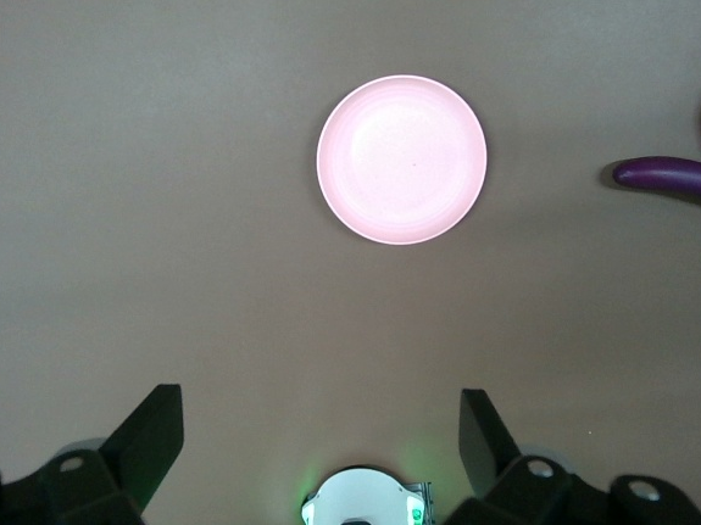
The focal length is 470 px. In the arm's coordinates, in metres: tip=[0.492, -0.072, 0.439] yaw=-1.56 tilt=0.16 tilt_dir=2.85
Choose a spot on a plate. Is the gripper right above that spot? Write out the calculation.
Plate: pixel (402, 140)
Spot straight below the gripper: (359, 204)
Offset right in the picture ≈ 0.052 m
Offset up in the picture ≈ 0.075 m
Picture right, in the arm's axes = (cos(yaw), sin(yaw)) = (cos(-1.56), sin(-1.56)) = (0.011, -1.000)
Picture up, in the arm's axes = (-sin(yaw), cos(yaw)) = (1.000, 0.011)
Move = offset right × picture right + offset up × picture up = 0.052 × (0.011, -1.000) + 0.075 × (1.000, 0.011) = (0.076, -0.051) m
New position = tip + move = (0.492, -0.072) + (0.076, -0.051) = (0.568, -0.123) m
Length of the move = √(0.076² + (-0.051)²) = 0.092 m
Lined up (within 0.02 m)? 0.092 ≥ 0.02, so no
